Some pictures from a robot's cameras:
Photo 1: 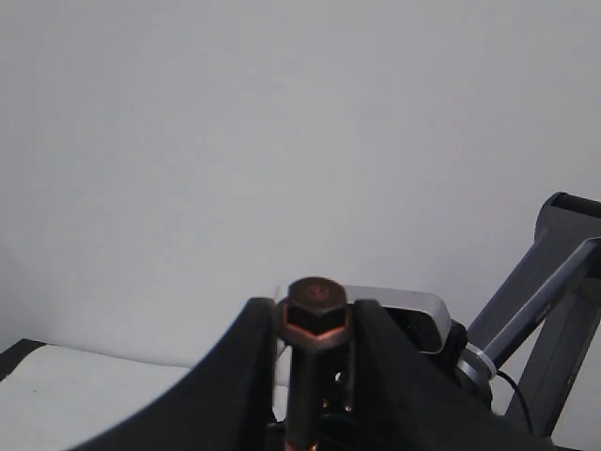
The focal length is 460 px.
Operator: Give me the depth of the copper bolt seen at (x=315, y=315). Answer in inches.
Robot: 4.0
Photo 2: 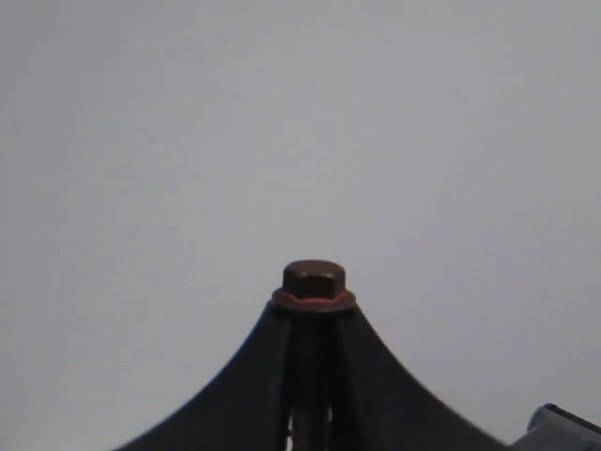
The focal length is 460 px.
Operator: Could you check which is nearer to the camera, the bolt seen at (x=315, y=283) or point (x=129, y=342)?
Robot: bolt seen at (x=315, y=283)
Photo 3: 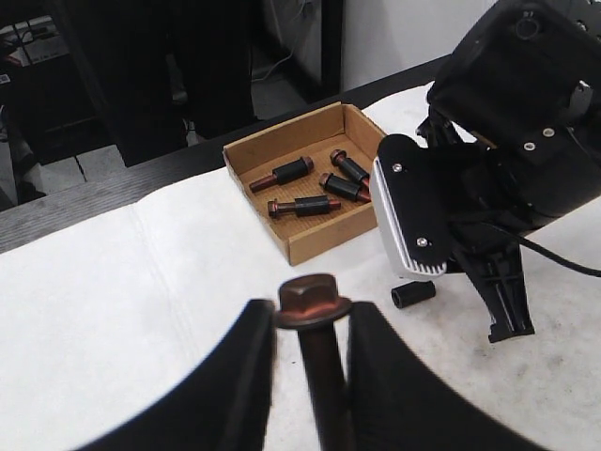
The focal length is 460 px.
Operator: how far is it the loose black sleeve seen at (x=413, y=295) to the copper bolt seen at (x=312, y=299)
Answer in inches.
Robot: 11.6
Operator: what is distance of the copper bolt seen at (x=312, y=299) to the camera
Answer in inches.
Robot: 4.5
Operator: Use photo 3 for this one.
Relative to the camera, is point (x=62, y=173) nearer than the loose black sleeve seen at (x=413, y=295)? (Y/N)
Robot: N
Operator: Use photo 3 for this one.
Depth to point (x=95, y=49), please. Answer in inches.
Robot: 31.5
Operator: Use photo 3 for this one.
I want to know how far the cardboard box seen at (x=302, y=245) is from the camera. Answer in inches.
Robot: 16.3
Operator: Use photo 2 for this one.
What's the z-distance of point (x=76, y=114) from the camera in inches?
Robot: 21.3
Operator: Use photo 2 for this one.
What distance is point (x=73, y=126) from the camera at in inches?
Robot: 21.4
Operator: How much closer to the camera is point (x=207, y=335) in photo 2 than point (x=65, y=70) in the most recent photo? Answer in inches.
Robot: 35.6
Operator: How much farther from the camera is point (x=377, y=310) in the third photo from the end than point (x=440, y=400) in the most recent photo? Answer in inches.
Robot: 1.4
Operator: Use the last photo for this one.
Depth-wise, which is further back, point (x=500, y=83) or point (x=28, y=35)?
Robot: point (x=28, y=35)
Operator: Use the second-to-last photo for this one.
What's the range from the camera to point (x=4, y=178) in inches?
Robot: 21.9
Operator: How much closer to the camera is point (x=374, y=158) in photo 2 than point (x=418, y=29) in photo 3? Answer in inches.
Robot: 24.1
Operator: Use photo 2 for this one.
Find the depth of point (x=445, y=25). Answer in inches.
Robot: 20.0
